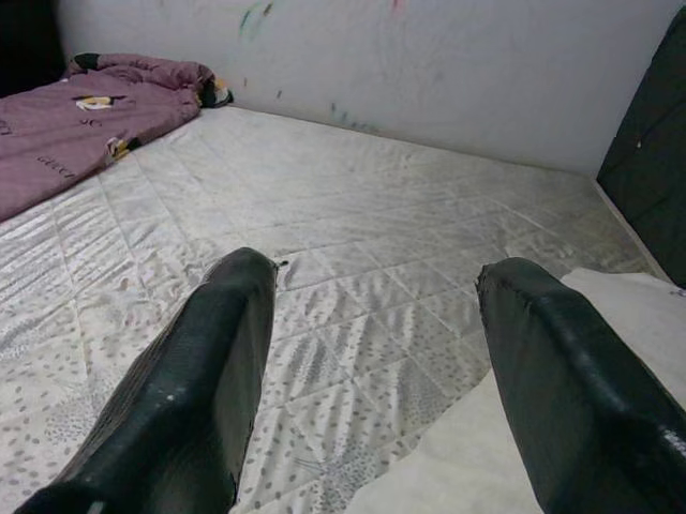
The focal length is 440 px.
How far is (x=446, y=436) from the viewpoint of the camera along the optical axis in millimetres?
377

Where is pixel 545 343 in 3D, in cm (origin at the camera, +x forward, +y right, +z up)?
(6.9, 3.2, -1.4)

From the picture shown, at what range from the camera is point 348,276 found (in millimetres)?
710

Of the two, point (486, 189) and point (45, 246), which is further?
point (486, 189)

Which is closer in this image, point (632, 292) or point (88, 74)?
point (632, 292)

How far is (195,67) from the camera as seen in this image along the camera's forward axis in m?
1.249

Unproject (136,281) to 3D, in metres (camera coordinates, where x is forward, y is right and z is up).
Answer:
(0.637, -0.301, -0.040)

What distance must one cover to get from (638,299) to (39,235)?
0.879m

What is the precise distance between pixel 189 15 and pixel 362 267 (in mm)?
1022

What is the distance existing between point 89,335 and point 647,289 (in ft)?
2.388

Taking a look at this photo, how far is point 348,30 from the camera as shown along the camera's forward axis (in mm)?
1207

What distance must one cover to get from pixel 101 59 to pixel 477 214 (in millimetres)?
1216

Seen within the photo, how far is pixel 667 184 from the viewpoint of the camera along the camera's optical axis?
901 millimetres

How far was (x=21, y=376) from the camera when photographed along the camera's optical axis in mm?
482

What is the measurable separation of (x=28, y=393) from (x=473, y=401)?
0.463m

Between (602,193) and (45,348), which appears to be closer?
(45,348)

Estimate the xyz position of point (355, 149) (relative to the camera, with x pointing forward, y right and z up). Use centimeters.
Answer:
(118.6, 3.4, 28.4)

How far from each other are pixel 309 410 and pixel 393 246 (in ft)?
1.276

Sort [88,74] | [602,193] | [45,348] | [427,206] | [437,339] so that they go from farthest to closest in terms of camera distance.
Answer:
1. [88,74]
2. [602,193]
3. [427,206]
4. [437,339]
5. [45,348]

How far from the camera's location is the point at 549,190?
110.8cm

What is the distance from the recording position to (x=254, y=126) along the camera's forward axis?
1235 millimetres

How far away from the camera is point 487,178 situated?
3.712 ft

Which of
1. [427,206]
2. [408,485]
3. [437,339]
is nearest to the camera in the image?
[408,485]
